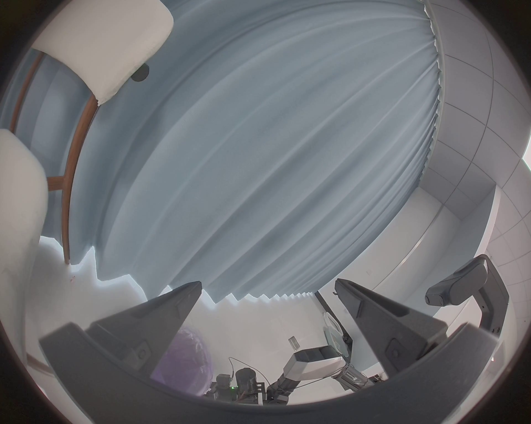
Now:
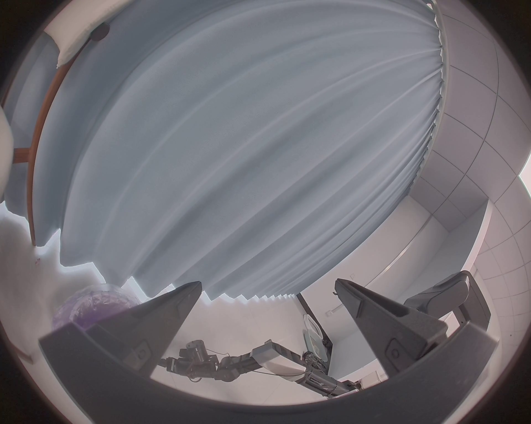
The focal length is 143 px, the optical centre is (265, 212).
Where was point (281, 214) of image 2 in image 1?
[300, 218]
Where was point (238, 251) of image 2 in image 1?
[263, 253]
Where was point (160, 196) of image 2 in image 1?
[201, 213]
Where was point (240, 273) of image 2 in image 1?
[264, 274]
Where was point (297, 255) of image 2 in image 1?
[315, 253]
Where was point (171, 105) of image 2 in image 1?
[206, 137]
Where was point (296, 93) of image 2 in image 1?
[309, 120]
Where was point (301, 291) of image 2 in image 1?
[319, 289]
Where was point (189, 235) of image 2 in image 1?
[222, 243]
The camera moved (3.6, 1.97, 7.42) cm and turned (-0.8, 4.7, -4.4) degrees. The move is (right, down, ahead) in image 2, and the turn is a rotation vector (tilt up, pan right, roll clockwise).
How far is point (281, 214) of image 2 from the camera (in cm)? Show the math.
In image 1: (300, 218)
Lens distortion: small
Corrected for the turn = (300, 218) rotated by (0.8, -4.7, 4.4) degrees = (287, 218)
Parallax in x = 287 - 281 = 6 px, too small to triangulate
Depth by eye ≈ 55.9 cm
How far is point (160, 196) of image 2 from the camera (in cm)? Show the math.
In image 1: (201, 213)
Lens distortion: too large to triangulate
Depth by eye ≈ 28.2 cm
